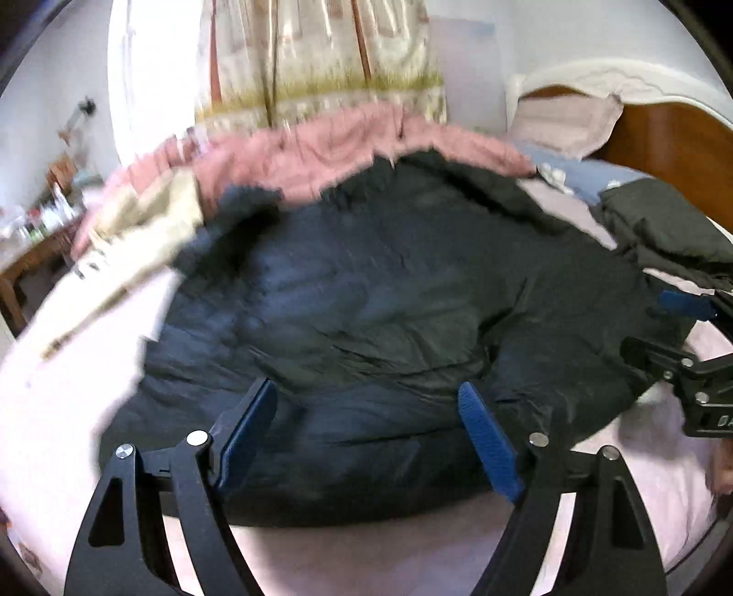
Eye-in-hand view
Operator: Which is nearer to the camera, would you say: the black jacket at pixel (367, 294) or the surface at (407, 240)? If something is missing from the image, reply None.
Robot: black jacket at pixel (367, 294)
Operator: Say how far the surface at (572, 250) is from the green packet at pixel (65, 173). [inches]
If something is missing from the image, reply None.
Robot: None
